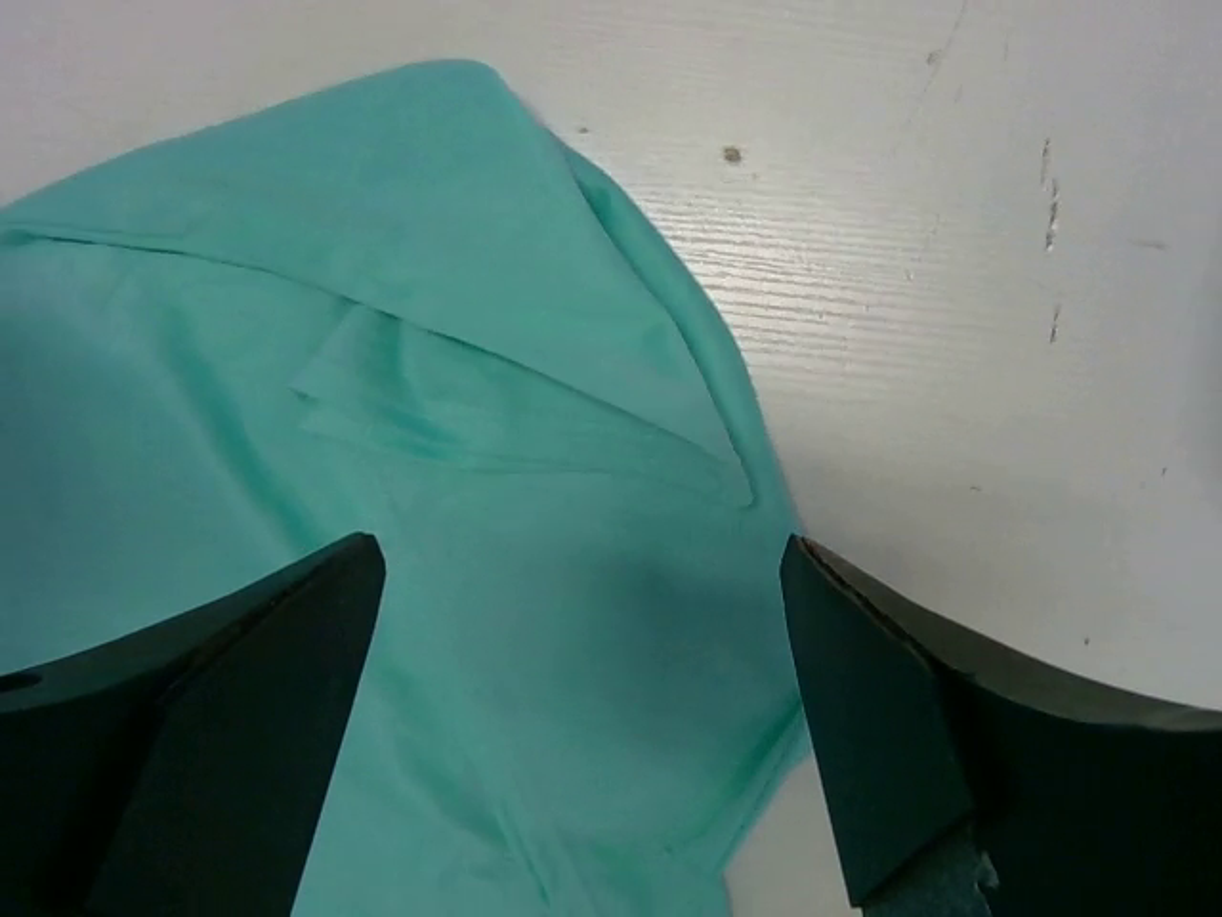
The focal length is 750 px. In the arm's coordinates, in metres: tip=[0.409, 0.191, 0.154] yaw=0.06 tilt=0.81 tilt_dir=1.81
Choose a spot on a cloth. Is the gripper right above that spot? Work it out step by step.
Cloth: at (340, 310)
Where the gripper would land: (660, 479)
Error right in the picture ≈ -0.128 m
Error up in the picture ≈ 0.065 m
Picture right, in the arm's axes = (cos(yaw), sin(yaw)) = (cos(0.06), sin(0.06)) = (0.998, 0.060)
Picture up, in the arm's axes = (-sin(yaw), cos(yaw)) = (-0.060, 0.998)
Move = error right × picture right + error up × picture up = -0.128 × (0.998, 0.060) + 0.065 × (-0.060, 0.998) = (-0.132, 0.057) m
New position = tip + move = (0.409, 0.191) + (-0.132, 0.057) = (0.277, 0.248) m
Distance to move = √((-0.132)² + 0.057²) = 0.144 m
Lined up (within 0.02 m)? 0.144 ≥ 0.02, so no
